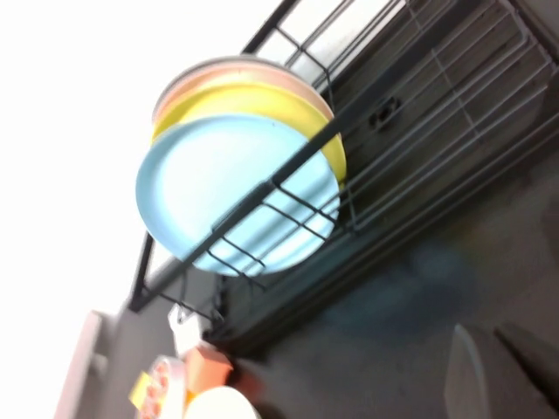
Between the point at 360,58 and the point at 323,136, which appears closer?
the point at 323,136

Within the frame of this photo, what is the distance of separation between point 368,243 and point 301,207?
0.071 metres

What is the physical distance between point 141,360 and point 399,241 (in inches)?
18.61

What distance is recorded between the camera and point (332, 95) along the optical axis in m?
0.657

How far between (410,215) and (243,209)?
0.474 feet

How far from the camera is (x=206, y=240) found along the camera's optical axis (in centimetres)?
46.9

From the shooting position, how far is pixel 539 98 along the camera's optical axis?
16.13 inches

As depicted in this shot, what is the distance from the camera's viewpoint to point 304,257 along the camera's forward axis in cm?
53.3

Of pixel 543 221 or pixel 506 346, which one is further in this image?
pixel 543 221

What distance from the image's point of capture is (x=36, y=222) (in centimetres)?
85.2

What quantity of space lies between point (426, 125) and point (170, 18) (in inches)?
13.57

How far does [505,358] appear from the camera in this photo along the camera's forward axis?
97 mm

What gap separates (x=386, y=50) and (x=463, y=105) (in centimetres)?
18.0

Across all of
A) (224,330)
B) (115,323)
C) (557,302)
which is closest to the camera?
(557,302)

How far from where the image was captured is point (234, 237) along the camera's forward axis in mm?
529

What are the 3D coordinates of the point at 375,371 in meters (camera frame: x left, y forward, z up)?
(-0.076, 0.413, -0.117)

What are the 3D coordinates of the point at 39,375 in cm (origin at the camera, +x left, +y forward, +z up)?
(44.2, 99.5, -28.9)

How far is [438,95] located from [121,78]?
16.08 inches

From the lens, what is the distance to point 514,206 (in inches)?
15.37

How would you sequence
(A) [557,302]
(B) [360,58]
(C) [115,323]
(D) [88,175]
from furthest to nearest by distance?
(C) [115,323] → (D) [88,175] → (B) [360,58] → (A) [557,302]

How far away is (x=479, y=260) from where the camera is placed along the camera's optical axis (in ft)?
1.280

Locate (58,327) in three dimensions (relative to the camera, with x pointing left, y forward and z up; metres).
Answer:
(0.424, 1.034, -0.207)

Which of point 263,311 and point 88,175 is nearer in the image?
point 263,311
